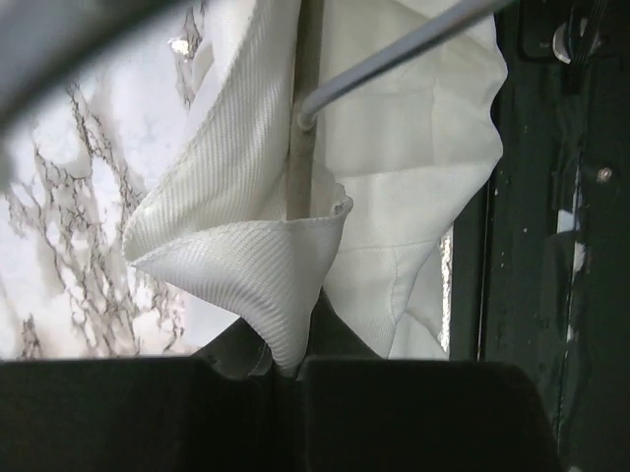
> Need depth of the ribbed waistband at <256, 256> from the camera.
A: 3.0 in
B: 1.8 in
A
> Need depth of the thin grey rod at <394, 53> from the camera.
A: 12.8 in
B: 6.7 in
B
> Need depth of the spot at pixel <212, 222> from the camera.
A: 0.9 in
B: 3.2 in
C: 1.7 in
B
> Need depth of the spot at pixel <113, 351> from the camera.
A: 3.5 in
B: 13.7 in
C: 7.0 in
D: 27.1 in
B
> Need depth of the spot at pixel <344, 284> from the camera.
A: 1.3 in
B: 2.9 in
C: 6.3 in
C
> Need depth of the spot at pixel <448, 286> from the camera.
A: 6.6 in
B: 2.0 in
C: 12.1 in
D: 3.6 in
C
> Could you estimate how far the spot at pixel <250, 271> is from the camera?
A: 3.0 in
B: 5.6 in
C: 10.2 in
A
